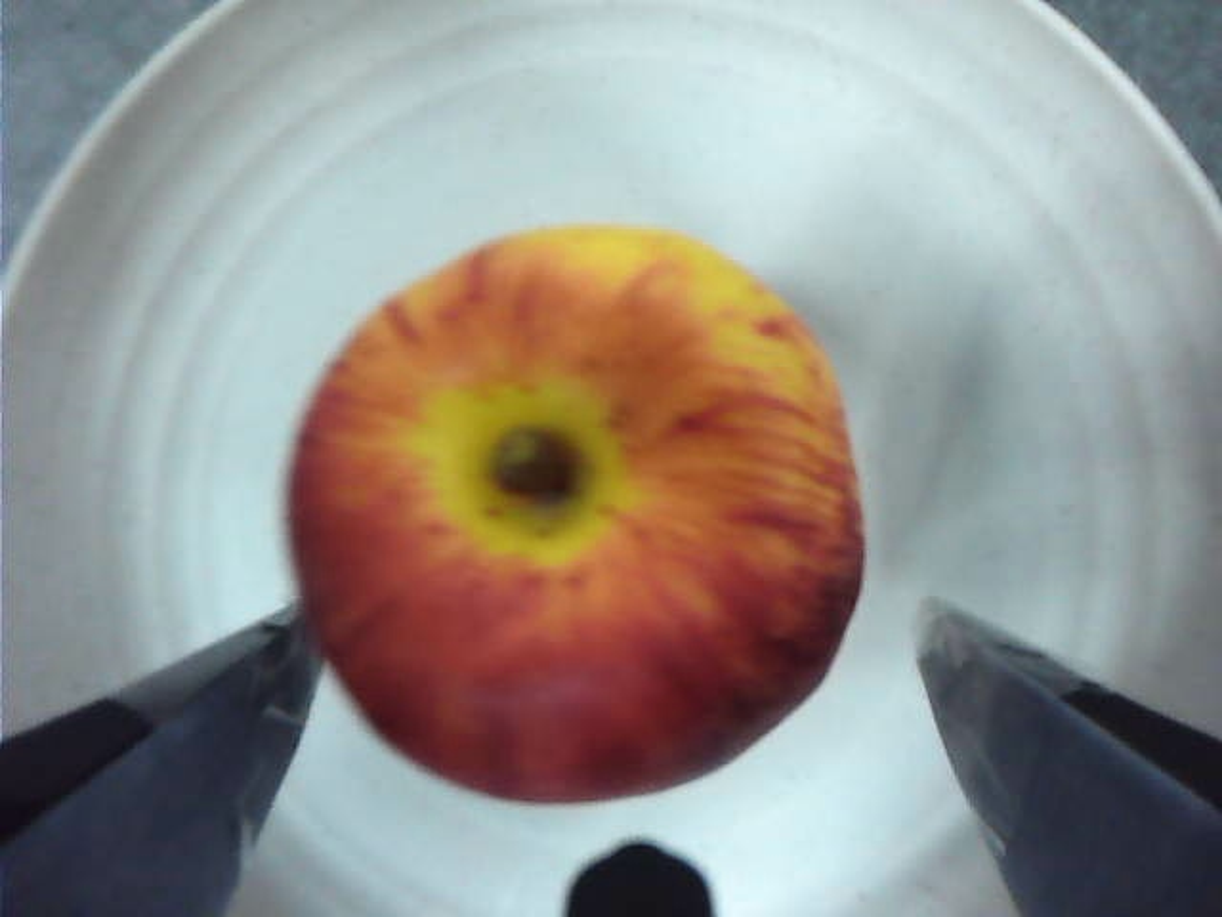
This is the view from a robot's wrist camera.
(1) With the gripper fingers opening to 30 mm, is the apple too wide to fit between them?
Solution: yep
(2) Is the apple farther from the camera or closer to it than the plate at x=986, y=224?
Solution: closer
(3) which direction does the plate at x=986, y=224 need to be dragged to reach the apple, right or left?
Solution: left
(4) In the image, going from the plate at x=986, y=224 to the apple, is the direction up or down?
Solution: down
